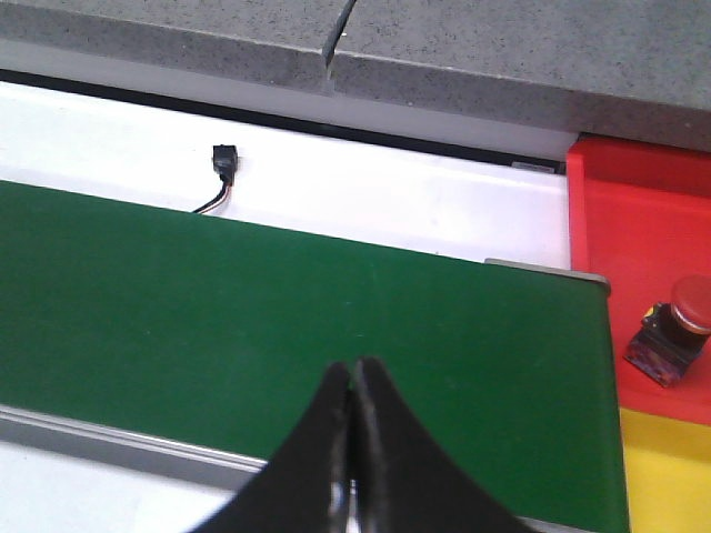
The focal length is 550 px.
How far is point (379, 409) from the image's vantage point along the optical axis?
0.090 meters

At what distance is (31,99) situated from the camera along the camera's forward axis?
0.558 m

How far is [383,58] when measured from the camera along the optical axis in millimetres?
447

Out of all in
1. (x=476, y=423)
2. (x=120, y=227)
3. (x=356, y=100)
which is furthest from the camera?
(x=356, y=100)

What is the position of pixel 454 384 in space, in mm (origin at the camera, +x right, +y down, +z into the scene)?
(57, 72, 302)

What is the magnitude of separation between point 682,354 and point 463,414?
160 mm

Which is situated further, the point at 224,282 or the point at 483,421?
the point at 224,282

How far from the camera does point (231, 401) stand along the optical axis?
0.293m

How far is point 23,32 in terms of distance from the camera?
513mm

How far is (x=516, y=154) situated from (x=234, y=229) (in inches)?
11.14

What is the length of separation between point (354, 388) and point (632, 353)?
13.40 inches

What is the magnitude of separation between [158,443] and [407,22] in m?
0.387

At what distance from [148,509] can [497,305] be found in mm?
238

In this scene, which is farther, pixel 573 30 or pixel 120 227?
pixel 573 30

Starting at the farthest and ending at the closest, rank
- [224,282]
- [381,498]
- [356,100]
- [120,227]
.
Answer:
1. [356,100]
2. [120,227]
3. [224,282]
4. [381,498]

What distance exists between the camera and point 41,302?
0.326 metres

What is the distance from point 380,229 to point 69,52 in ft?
1.139

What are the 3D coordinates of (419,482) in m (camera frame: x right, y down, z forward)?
(0.009, 0.029, 0.070)

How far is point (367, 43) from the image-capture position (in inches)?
18.03

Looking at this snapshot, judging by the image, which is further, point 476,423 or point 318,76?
point 318,76

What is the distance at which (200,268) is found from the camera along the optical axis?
0.345 metres

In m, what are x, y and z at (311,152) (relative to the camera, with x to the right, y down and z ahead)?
(-0.038, -0.095, 0.515)

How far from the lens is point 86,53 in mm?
516
